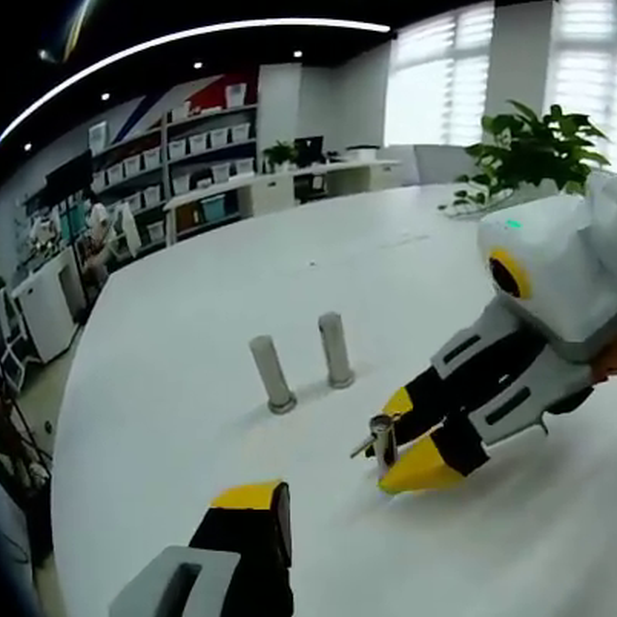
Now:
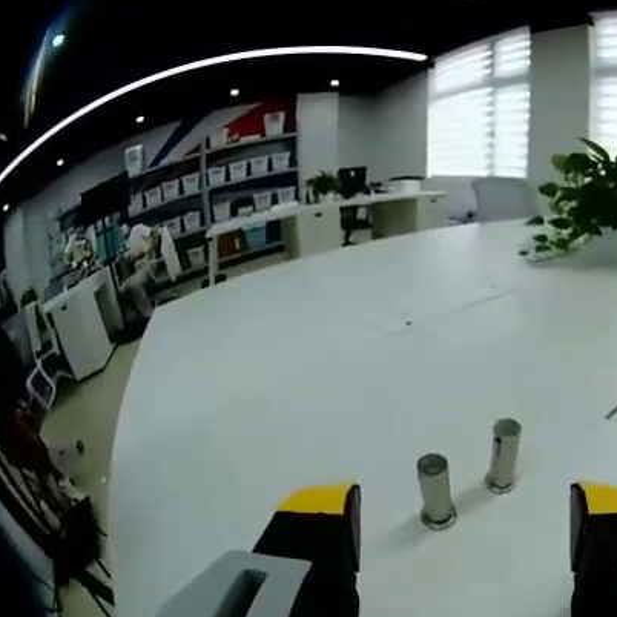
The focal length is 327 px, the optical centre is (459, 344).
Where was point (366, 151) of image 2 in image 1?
[325, 121]
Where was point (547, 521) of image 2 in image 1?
[377, 411]
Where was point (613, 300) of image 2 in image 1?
hidden
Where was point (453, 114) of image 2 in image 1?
[413, 84]
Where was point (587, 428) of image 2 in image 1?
[444, 341]
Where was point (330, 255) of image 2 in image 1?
[270, 216]
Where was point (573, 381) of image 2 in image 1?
[446, 305]
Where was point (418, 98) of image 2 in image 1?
[379, 69]
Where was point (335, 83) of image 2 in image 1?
[298, 54]
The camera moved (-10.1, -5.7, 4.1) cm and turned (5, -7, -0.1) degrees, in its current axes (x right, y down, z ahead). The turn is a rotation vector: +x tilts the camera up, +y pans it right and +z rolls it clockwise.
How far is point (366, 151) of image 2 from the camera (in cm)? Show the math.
Same point in image 1: (325, 121)
Lens distortion: too large to triangulate
Depth ≈ 479.7 cm
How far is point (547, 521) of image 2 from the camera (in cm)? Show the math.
Same point in image 1: (377, 411)
Lens distortion: too large to triangulate
Depth ≈ 21.3 cm
